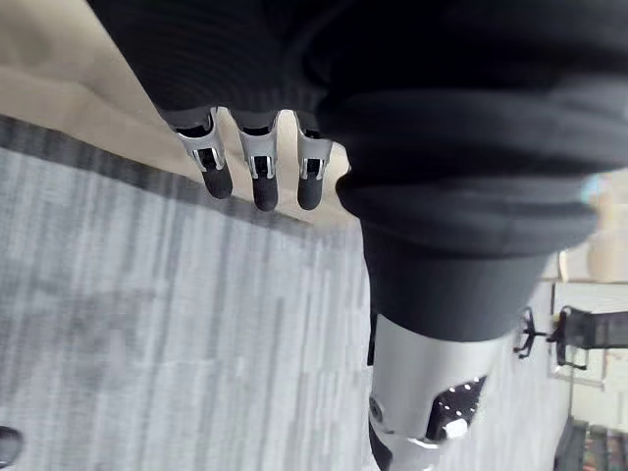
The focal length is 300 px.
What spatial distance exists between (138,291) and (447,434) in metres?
0.626

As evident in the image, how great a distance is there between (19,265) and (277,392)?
0.610m

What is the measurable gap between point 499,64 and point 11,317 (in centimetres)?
65.7

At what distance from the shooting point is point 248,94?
7.6cm

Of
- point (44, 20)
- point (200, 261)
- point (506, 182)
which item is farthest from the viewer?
point (200, 261)

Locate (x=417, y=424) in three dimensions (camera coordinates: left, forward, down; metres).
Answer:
(-0.023, 0.073, 0.044)

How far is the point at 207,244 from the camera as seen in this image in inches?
26.24

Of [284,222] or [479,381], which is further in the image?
[284,222]

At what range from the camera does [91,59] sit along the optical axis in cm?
24.6

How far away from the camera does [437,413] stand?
7.1cm

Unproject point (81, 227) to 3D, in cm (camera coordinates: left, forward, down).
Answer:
(41.7, 51.5, -3.1)

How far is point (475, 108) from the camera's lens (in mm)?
47

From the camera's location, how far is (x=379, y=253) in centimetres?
7.0

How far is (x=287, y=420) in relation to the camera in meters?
0.818

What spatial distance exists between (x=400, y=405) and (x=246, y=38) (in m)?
0.089

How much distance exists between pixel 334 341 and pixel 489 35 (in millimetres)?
929

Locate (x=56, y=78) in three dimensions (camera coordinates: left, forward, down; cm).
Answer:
(24.1, 26.6, -15.1)

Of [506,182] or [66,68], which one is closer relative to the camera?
[506,182]

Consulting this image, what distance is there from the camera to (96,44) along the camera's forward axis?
232 millimetres

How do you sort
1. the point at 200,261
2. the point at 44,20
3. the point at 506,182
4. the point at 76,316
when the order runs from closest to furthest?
1. the point at 506,182
2. the point at 44,20
3. the point at 76,316
4. the point at 200,261

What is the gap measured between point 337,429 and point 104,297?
0.745 meters

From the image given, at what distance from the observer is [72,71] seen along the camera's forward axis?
25.8 centimetres

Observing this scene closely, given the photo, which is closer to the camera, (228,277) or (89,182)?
(89,182)
